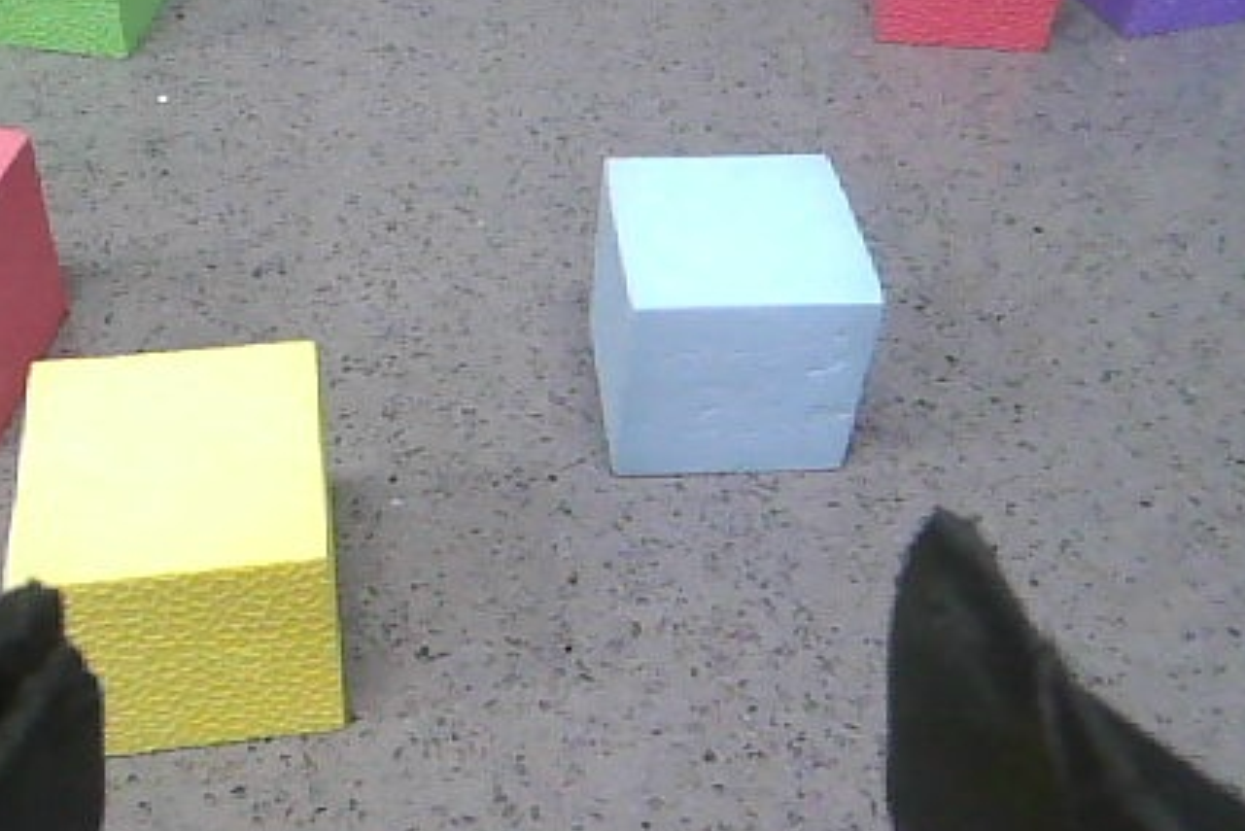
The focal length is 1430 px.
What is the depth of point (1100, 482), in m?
0.373
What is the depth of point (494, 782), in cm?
30.6
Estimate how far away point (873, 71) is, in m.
0.514
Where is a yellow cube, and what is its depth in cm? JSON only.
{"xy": [170, 502], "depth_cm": 28.1}
